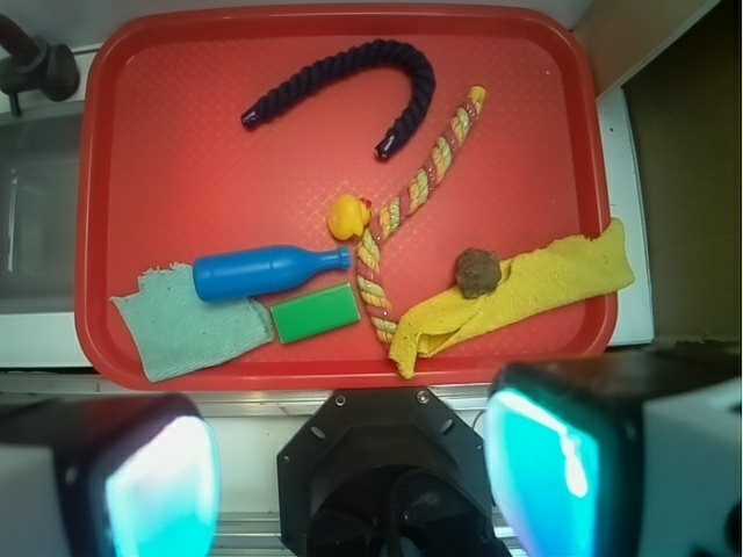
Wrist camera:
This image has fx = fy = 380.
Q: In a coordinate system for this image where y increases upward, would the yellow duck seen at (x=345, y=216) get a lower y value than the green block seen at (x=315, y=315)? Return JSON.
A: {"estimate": "no"}
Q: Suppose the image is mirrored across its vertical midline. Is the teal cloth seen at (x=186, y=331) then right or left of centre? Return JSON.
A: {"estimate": "right"}
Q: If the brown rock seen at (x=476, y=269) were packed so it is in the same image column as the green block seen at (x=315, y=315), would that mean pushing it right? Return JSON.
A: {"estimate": "no"}
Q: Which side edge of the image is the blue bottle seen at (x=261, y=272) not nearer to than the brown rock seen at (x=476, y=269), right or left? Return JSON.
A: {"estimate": "right"}
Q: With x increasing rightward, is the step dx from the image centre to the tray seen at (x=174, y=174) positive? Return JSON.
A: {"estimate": "no"}
